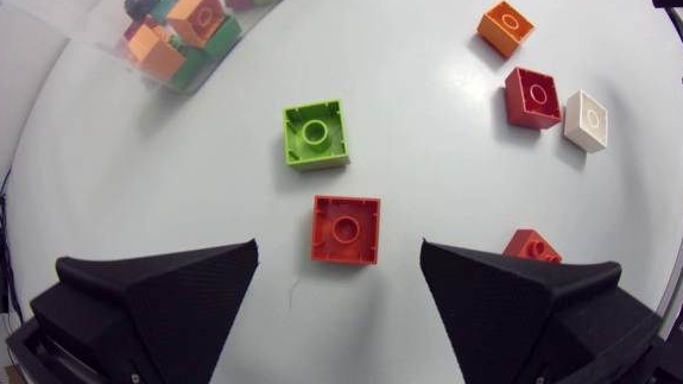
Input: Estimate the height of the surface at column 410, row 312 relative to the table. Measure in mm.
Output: 0 mm
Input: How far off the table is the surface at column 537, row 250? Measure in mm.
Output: 17 mm
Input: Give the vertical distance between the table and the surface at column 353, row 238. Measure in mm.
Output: 18 mm
